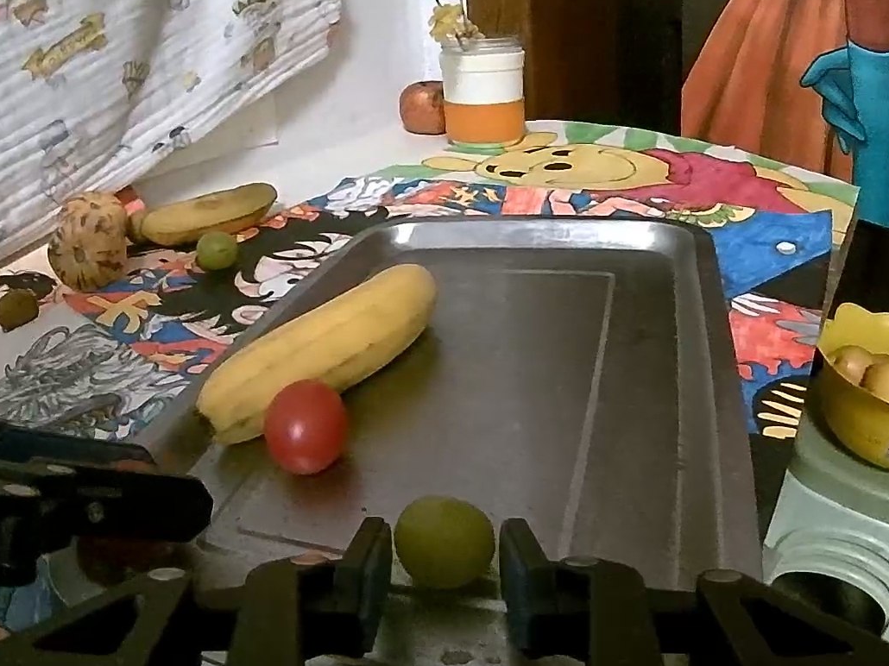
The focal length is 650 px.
**If the arm picks up the green fruit at <441, 538> and sets it down on the reddish fruit at <307, 417>, is its sideways motion in the image rightward?**
no

**After mirroring the image left-to-right, would the jar at <484, 71> sit to the right or left of the reddish fruit at <307, 417>?**
left

**To crop the jar at <484, 71> out of the photo while keeping the green fruit at <441, 538>, which edge should you trim from: top or bottom?**
top

**If you wanted to hide one of these under the other, which would go on top, the jar at <484, 71> or the reddish fruit at <307, 417>?**
the jar

